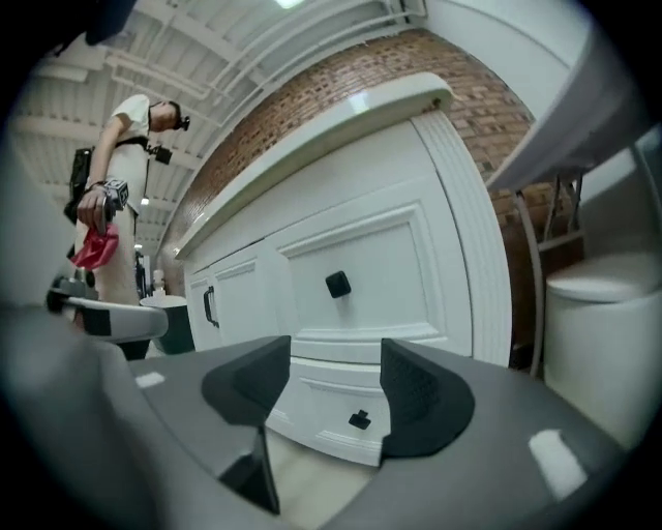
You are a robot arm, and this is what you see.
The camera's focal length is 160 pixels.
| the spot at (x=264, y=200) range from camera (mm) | 267 |
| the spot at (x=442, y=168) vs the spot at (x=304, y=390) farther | spot at (x=304, y=390) |
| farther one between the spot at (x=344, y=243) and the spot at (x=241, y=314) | spot at (x=241, y=314) |
